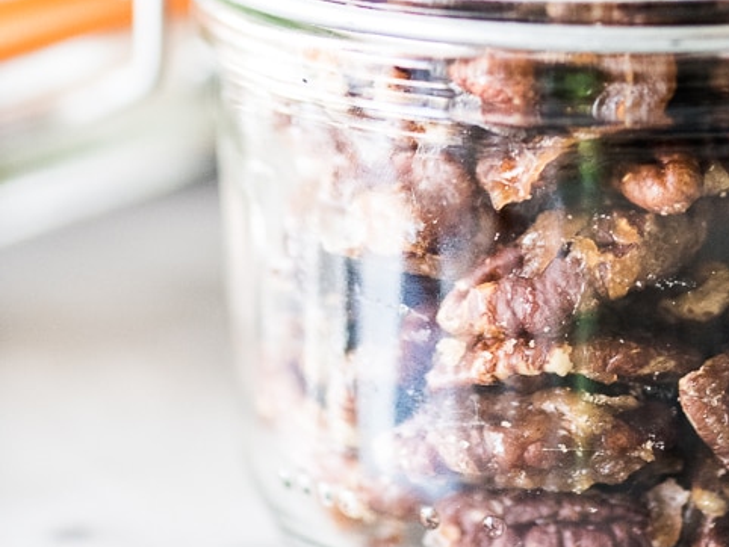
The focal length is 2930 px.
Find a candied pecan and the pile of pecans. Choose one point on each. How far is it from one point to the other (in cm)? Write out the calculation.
Candied pecan: pixel (530, 438), depth ≈ 30.2 cm
Pile of pecans: pixel (608, 194), depth ≈ 30.0 cm
Gap across the image ≈ 2.7 cm
Depth gap = 30.2 − 30.0 = 0.2 cm
Total distance = √(gap across the image² + depth gap²) = √(2.7² + 0.2²) = 2.7 cm
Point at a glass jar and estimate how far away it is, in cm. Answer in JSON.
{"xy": [598, 242], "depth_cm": 29.8}
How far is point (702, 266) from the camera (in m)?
0.30
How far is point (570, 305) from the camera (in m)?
0.30
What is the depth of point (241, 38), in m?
0.33
